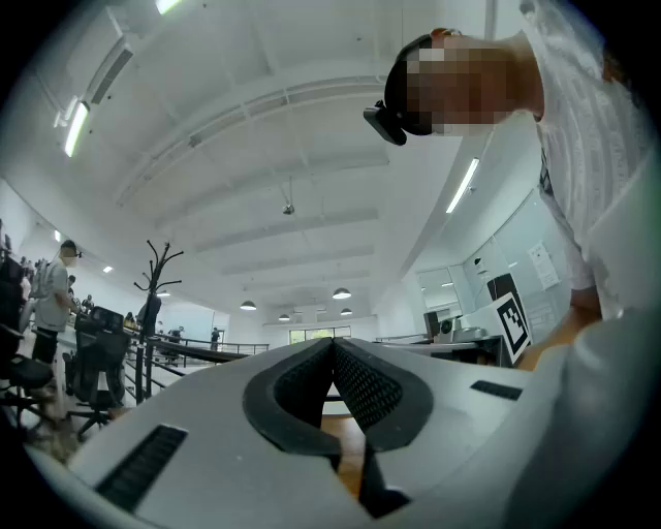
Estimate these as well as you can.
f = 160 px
Need depth of the spot at pixel (261, 281) from the camera.
1) 6.1m 2) 13.4m
1) 6.1m
Need depth of the spot at pixel (233, 228) from the camera.
1) 3.9m 2) 13.6m 3) 2.1m 4) 7.2m
1) 3.9m
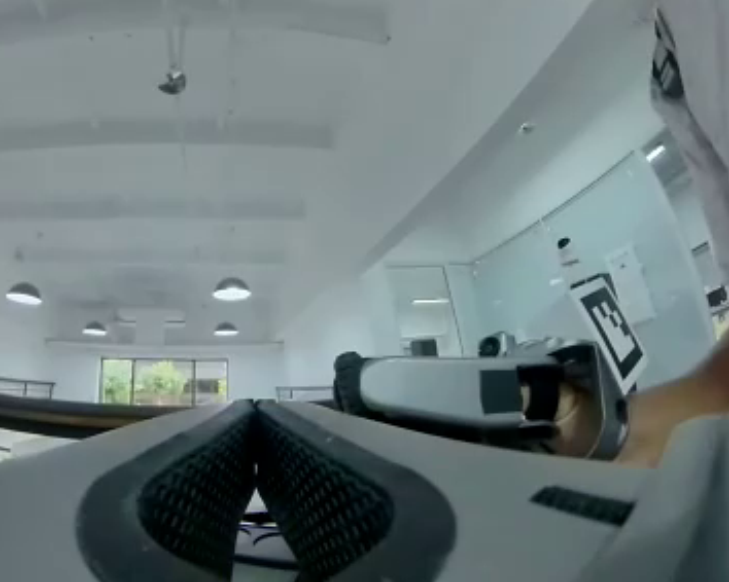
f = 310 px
Need depth of the spot at pixel (178, 212) from the camera.
1) 4.2m 2) 2.0m 3) 8.8m
1) 4.2m
Need depth of the spot at pixel (309, 44) from the camera.
1) 0.6m 2) 2.4m 3) 5.0m 4) 1.2m
2) 2.4m
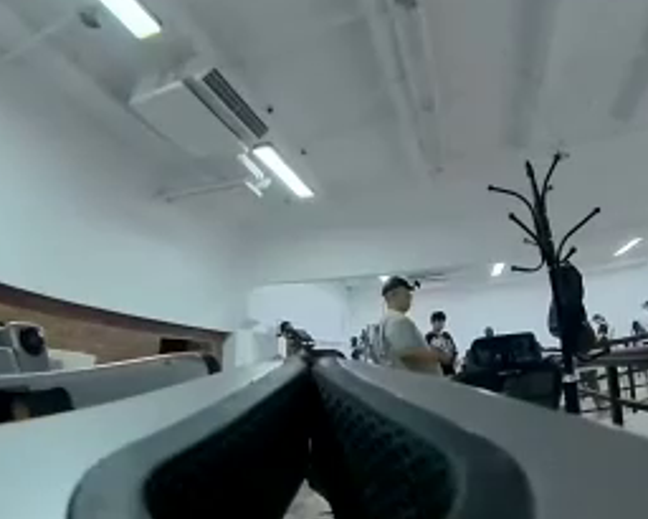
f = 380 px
Need depth of the spot at pixel (145, 153) from the camera.
1) 2.8m 2) 4.2m
2) 4.2m
Need depth of the spot at pixel (342, 282) from the camera.
1) 5.9m 2) 10.2m
1) 5.9m
